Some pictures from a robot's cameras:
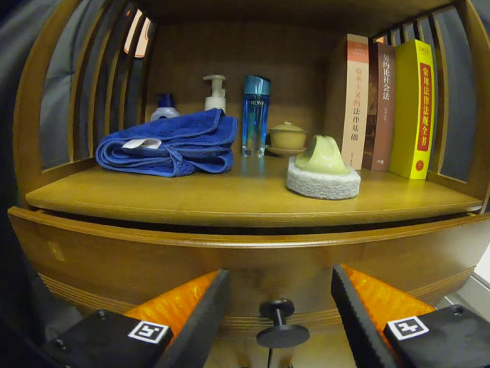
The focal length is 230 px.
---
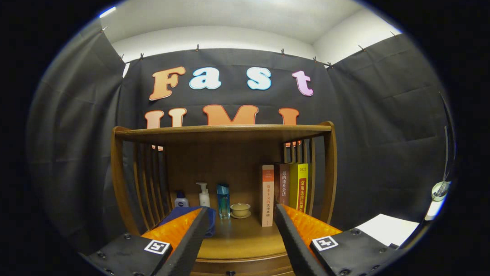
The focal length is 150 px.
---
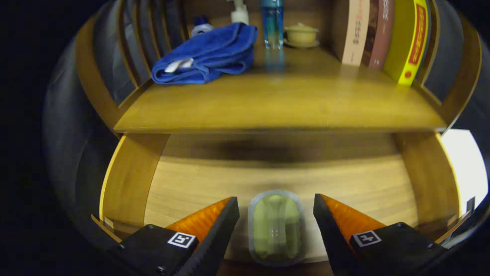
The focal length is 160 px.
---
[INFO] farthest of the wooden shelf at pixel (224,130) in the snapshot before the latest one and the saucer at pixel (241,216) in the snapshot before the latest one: the saucer
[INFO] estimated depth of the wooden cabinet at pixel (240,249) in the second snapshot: 323 millimeters
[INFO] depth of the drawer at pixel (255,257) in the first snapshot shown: 135 millimeters
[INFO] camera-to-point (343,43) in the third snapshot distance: 219 millimeters
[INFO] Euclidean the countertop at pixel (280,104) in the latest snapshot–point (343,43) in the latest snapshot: 225 millimeters
